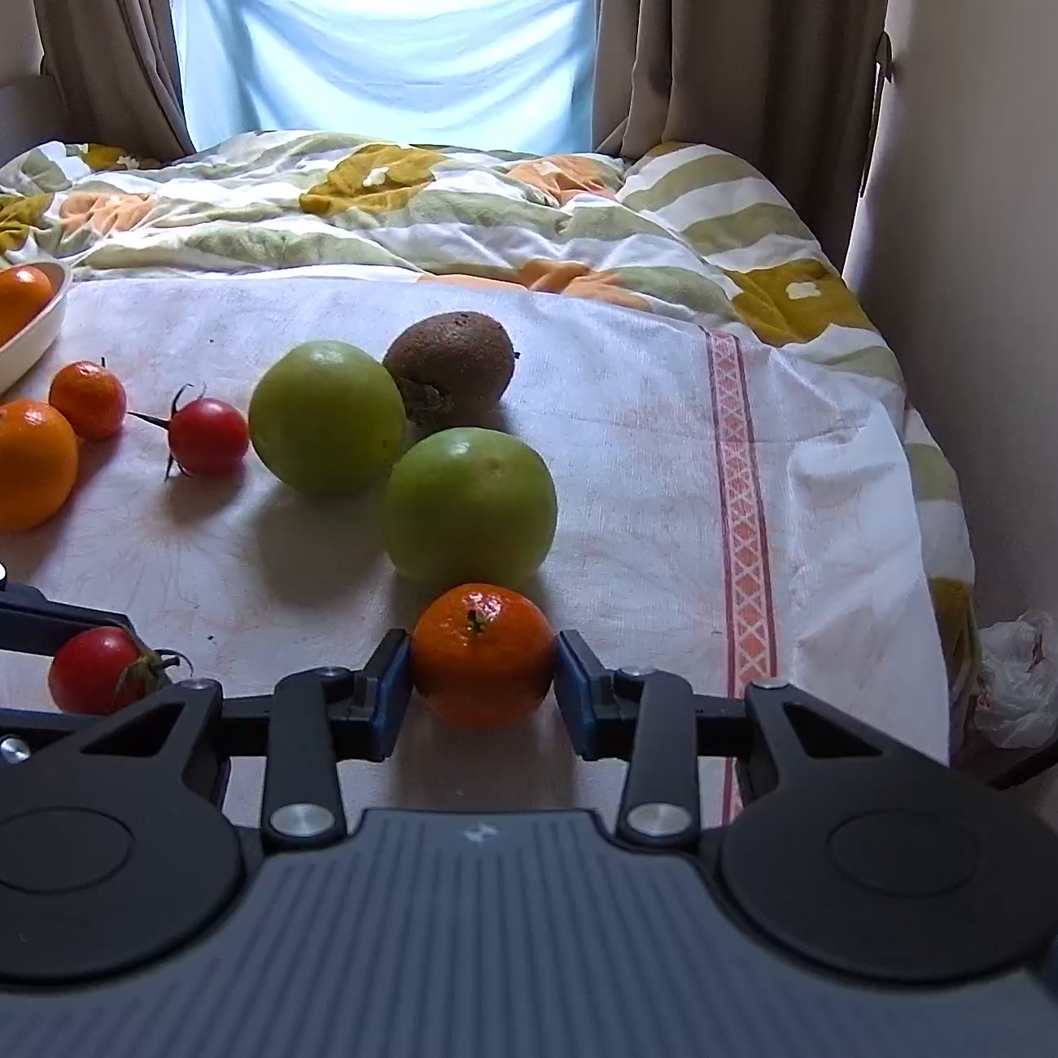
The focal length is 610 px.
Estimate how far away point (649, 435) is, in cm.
24.7
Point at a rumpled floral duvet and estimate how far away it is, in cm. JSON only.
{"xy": [387, 203], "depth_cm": 83.7}
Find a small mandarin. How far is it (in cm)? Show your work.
Location: (483, 651)
Edge pixels: (483, 583), (483, 728)
Size in pixels = 728 - 583 = 145 px
Real size ~ 3.2 cm
Depth = focal length * real size / size in pixels = 610 * 3.2 / 145 = 13.5 cm
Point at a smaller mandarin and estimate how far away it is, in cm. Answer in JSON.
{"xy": [88, 400], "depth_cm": 22.6}
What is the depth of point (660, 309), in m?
0.640
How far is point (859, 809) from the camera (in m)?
0.051
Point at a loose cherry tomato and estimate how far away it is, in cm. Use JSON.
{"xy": [209, 435], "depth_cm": 21.7}
